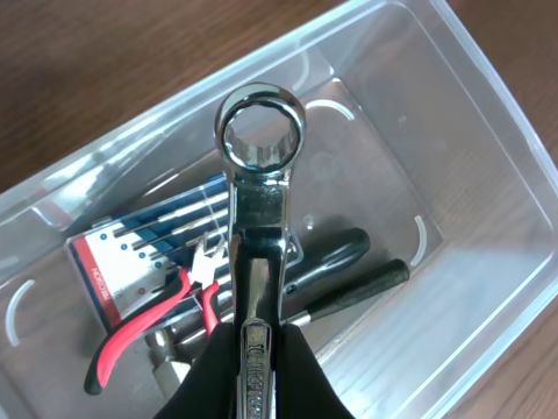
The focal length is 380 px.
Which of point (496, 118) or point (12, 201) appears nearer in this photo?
point (12, 201)

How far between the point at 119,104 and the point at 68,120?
0.03m

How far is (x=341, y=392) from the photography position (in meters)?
0.27

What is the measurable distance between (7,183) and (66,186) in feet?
0.31

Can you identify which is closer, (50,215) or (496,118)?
(50,215)

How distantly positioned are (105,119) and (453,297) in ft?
0.94

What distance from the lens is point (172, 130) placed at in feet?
0.64

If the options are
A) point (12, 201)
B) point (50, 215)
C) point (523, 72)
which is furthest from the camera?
point (523, 72)

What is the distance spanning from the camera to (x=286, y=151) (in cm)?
8.0

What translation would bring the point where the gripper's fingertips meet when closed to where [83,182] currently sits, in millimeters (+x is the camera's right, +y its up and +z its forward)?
(-86, 47, 77)

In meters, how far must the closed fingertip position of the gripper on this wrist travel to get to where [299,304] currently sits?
0.17

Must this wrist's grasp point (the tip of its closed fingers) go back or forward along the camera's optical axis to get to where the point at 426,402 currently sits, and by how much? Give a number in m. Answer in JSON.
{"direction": "forward", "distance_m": 0.090}

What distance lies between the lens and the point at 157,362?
0.23 metres

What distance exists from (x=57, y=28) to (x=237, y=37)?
4.78 inches

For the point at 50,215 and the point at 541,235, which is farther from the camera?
the point at 541,235

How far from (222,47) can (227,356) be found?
0.25 m

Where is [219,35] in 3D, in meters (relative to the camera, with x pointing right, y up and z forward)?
(-0.044, 0.126, 0.272)

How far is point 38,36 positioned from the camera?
237 millimetres

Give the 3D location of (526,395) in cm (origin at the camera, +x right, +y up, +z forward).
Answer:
(19.6, -14.7, 30.7)

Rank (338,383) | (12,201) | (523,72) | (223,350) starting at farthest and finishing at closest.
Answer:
(523,72) > (338,383) > (12,201) > (223,350)

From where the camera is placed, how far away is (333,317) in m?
0.27

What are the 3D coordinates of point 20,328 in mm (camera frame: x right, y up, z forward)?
(-153, -71, 214)

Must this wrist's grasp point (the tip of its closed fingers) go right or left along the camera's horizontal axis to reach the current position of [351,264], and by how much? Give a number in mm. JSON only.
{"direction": "right", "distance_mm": 58}

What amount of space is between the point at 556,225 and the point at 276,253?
0.21 meters

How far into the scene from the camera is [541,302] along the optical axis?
0.19m

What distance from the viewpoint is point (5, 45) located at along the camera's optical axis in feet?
0.76

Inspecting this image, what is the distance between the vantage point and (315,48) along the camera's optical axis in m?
0.21
